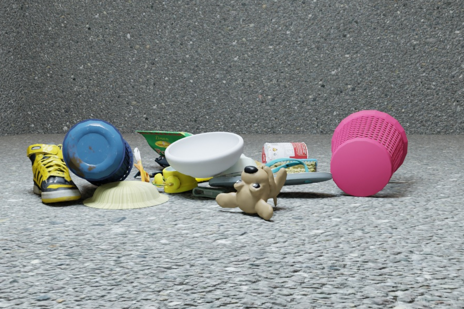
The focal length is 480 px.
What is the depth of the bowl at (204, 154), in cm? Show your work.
Edges: (165, 157), (243, 149)
Real size across the line of sight ≈ 17.5 cm
Size in pixels = √((243 - 165)² + (157 - 149)²) = 78 px
Distance = focal length × real size / size in pixels = 480 × 17.5 / 78 = 107.7 cm
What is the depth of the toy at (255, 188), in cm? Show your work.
Edges: (215, 197), (273, 214)
Real size across the line of sight ≈ 11.3 cm
Size in pixels = √((273 - 215)² + (214 - 197)²) = 60 px
Distance = focal length × real size / size in pixels = 480 × 11.3 / 60 = 90.4 cm
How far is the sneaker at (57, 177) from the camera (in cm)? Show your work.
Edges: (48, 144), (59, 202)
Real size across the line of sight ≈ 13.4 cm
Size in pixels = √((59 - 48)² + (202 - 144)²) = 59 px
Distance = focal length × real size / size in pixels = 480 × 13.4 / 59 = 109.0 cm
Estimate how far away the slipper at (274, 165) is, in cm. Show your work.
Edges: (209, 180), (331, 175)
Real size across the line of sight ≈ 27.1 cm
Size in pixels = √((331 - 209)² + (180 - 175)²) = 122 px
Distance = focal length × real size / size in pixels = 480 × 27.1 / 122 = 106.6 cm
